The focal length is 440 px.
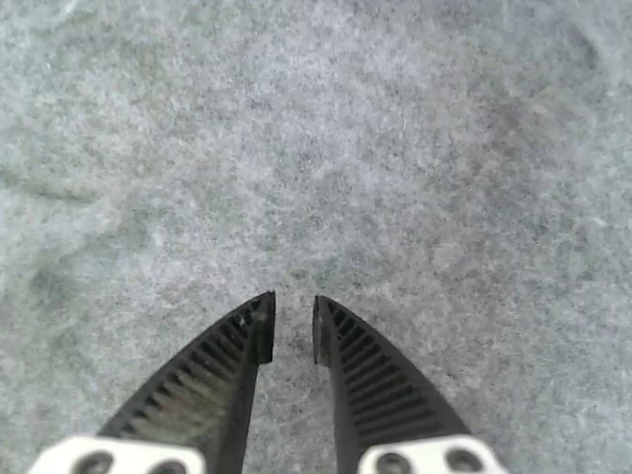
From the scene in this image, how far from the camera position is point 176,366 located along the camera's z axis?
92 mm

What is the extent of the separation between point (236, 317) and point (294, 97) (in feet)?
0.245

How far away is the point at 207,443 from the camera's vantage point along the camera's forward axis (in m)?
0.073

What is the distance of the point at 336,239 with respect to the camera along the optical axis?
0.141m

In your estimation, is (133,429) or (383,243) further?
(383,243)

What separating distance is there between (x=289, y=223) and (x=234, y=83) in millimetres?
48

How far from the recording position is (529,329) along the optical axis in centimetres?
14.5

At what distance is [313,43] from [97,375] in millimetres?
122

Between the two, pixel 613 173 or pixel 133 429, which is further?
pixel 613 173

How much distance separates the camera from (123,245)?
0.135 meters

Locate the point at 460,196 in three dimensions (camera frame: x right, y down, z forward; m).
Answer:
(0.045, -0.014, 0.146)

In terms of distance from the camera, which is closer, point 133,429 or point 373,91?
point 133,429

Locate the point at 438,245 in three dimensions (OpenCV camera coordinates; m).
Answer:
(0.037, 0.002, 0.144)

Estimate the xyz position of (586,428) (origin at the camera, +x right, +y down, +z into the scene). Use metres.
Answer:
(0.084, 0.061, 0.144)

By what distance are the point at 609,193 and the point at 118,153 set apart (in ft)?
0.529

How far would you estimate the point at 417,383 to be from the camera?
9.9 centimetres

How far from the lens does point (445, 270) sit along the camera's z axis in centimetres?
14.4

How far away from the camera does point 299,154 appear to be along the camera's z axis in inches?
5.61

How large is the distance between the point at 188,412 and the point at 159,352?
0.058 metres

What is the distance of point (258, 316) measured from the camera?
0.109 metres

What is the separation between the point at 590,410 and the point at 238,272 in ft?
0.398
